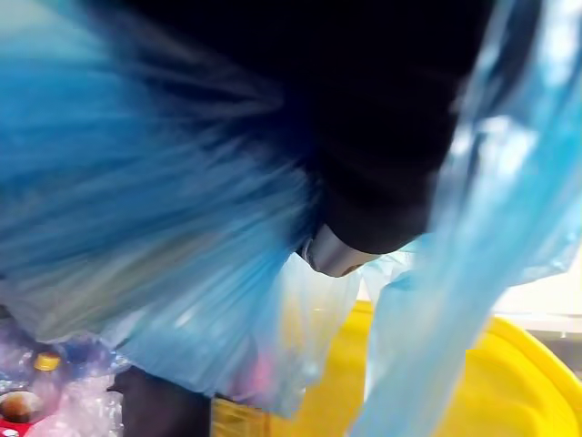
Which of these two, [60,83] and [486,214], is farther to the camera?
[486,214]

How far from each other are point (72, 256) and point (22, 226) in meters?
0.015

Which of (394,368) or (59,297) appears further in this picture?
(394,368)

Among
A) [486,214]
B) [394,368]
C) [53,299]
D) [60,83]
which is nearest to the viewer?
[60,83]

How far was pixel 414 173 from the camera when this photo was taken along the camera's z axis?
0.064m

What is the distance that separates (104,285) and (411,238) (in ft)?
0.333

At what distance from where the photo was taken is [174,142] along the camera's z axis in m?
0.074

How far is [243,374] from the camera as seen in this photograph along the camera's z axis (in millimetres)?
149

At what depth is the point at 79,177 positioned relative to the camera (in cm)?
7.3

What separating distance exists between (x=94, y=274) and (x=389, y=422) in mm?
128

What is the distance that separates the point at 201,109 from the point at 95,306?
0.080 meters

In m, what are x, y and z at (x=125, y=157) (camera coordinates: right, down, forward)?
(-0.046, -0.019, 0.074)

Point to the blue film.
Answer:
(183, 228)

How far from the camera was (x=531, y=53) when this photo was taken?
10.0 cm

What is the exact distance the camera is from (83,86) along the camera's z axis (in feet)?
0.207

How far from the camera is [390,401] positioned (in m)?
0.117

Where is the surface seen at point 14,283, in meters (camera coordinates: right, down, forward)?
(-0.085, 0.017, 0.082)

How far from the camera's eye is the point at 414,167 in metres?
0.063
